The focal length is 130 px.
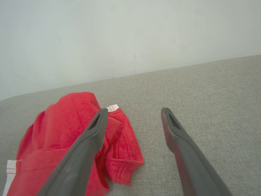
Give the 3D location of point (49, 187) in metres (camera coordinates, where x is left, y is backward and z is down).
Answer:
(0.033, -0.054, 0.036)

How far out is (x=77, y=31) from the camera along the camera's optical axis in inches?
18.99

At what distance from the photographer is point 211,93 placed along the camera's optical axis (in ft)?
0.77

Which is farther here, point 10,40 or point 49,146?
point 10,40

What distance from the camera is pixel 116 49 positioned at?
0.50m

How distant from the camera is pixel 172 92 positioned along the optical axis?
10.45 inches

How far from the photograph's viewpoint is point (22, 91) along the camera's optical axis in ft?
2.29

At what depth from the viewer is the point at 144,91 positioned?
0.29 metres

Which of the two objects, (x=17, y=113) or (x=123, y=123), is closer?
(x=123, y=123)

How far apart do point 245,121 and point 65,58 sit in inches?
23.76

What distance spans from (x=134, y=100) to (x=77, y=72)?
408mm

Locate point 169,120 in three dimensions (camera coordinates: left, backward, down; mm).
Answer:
(-26, -90, 15)

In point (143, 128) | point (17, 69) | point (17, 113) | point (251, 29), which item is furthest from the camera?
point (17, 69)

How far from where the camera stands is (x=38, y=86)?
664 mm

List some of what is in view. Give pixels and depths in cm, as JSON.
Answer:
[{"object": "garment", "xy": [65, 122], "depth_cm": 16.5}]

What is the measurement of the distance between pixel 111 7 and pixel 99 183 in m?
0.47

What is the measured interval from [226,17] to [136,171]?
0.51m

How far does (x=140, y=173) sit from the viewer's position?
0.533ft
